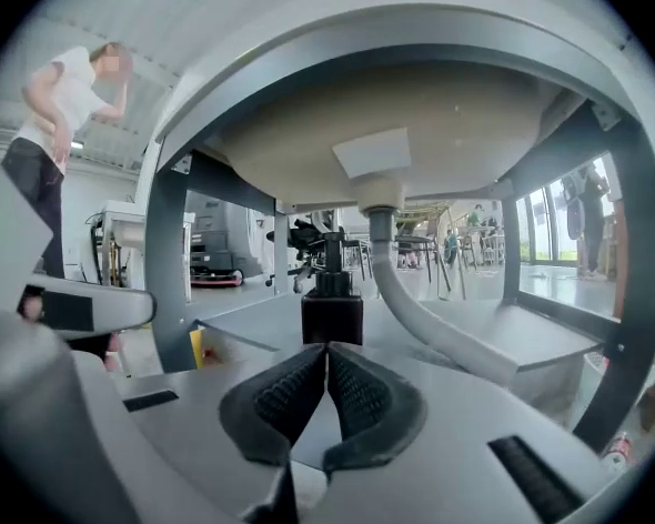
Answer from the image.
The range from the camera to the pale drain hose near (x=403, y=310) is 200 mm.
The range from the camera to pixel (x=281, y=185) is 261 mm.
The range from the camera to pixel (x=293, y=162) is 198 mm.
